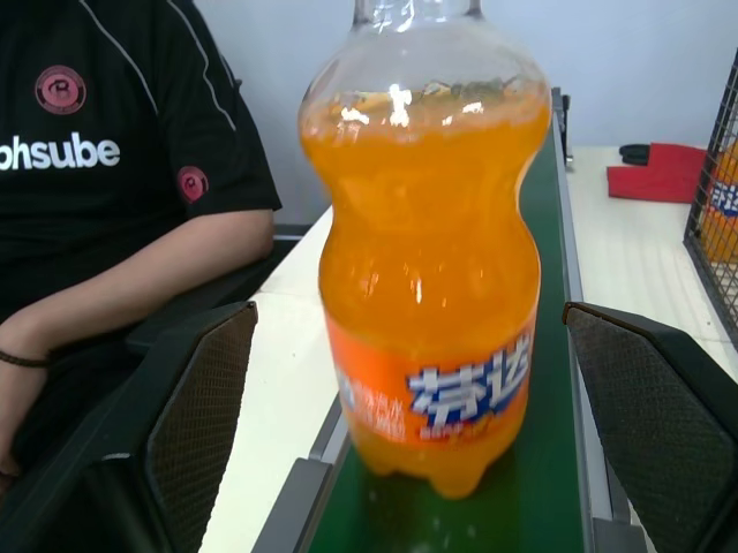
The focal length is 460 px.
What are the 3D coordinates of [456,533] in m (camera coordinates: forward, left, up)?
(0.133, -0.025, -0.076)

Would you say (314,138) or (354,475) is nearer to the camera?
(314,138)

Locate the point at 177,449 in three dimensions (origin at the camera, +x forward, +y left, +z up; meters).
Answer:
(0.063, 0.027, -0.024)

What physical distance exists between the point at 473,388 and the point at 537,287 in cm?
3.4

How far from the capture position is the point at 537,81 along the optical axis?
10.2 cm

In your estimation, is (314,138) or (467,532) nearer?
(314,138)

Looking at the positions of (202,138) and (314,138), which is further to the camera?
(202,138)

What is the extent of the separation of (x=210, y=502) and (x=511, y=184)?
9.1cm

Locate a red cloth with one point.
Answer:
(663, 183)

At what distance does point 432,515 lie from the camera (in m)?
0.138

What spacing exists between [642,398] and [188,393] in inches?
2.85

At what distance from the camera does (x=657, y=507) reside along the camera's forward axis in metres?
0.070

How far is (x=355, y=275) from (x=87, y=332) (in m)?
0.494

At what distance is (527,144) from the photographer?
0.104m

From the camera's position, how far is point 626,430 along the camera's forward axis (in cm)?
7.9

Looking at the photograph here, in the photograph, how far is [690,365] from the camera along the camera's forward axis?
6.8 cm

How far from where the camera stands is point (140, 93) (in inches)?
22.12

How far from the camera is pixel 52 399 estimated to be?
1.689ft
